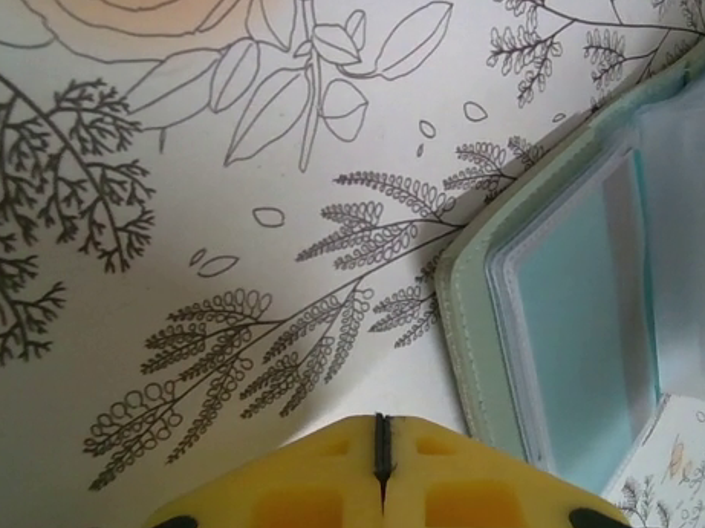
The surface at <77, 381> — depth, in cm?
about 7.6 cm
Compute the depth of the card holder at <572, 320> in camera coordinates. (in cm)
about 13.2 cm
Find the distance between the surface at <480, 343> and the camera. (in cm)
about 11.6 cm
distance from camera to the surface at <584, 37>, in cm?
about 12.9 cm
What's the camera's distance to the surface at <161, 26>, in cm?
about 7.2 cm
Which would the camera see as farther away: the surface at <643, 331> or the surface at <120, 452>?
the surface at <643, 331>
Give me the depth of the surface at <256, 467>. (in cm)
about 7.6 cm
